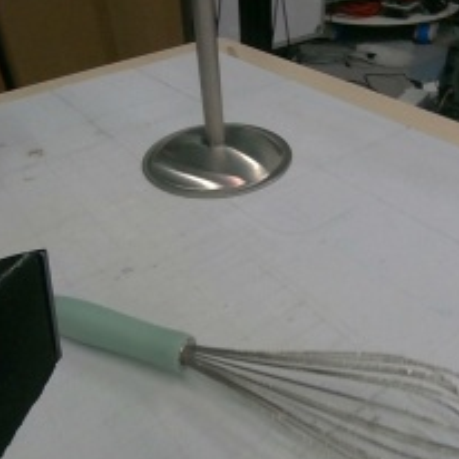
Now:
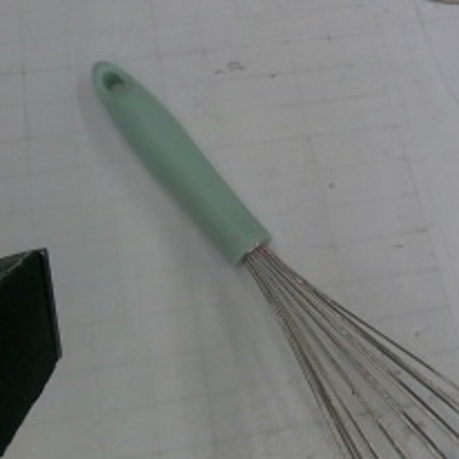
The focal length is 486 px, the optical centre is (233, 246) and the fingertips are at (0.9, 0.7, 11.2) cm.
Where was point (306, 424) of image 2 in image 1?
out of view
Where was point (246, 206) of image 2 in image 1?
[167, 327]
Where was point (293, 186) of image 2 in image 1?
[198, 316]
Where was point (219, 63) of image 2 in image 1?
[115, 273]
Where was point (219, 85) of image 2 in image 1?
[120, 284]
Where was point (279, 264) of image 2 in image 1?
[212, 349]
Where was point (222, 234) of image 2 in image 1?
[157, 352]
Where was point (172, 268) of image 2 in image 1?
[132, 404]
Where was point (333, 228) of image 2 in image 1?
[239, 328]
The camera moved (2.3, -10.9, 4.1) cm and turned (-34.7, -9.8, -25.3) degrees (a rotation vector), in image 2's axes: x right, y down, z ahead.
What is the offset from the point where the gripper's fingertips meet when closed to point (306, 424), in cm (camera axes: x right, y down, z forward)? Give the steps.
Same point in image 1: out of view, so can't triangulate
Depth ≈ 21.2 cm
Right of the camera = (x − centre x) × depth ÷ focal length = (306 − 233) × 21.2 ÷ 486 = 3.2 cm
Down from the camera = (y − centre y) × depth ÷ focal length = (424 − 246) × 21.2 ÷ 486 = 7.8 cm
From the fingertips = (right, down, depth) − fingertips = (3.2, 7.8, 21.2) − (0.9, 0.7, 11.2) = (2.3, 7.1, 10.0) cm
If I closed now, would that point be between the fingertips? no
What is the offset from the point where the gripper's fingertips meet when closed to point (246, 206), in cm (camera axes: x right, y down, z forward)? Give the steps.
Same point in image 1: (167, 327)
Lens distortion: small
Corrected for the turn = (167, 327) rotated by (34.7, 9.8, 25.3) degrees = (287, 6)
Shift in y = 6 − 206 = -200 px
Pixels from centre = 6 − 246 = -240 px
Depth = (focal length × move down − pixels from centre × move ahead) ÷ shift = (486 × (-10.9) − (-240) × 4.1) ÷ (-200) = (-5297.4 − (-984)) ÷ (-200) = -4313.4 ÷ (-200) = 21.6 cm
Right of the camera = (x − centre x) × depth ÷ focal length = (246 − 233) × 21.6 ÷ 486 = 0.6 cm
Down from the camera = (y − centre y) × depth ÷ focal length = (206 − 246) × 21.6 ÷ 486 = -1.8 cm
From the fingertips = (right, down, depth) − fingertips = (0.6, -1.8, 21.6) − (0.9, 0.7, 11.2) = (-0.3, -2.5, 10.4) cm
If I closed now, would that point be between the fingertips? no
